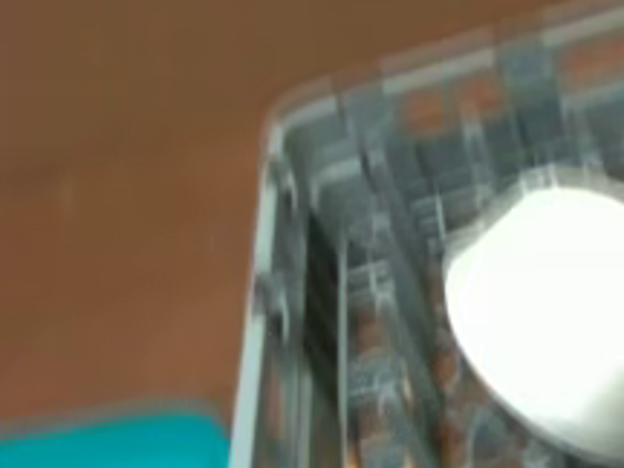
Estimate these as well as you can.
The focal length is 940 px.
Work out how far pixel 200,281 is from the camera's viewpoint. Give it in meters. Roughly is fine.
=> 0.64
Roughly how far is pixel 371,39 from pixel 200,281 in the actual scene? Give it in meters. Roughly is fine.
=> 0.23
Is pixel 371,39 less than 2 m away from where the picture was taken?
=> Yep
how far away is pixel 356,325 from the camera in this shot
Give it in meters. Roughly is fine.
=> 0.54
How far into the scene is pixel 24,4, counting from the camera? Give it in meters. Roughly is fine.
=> 0.74
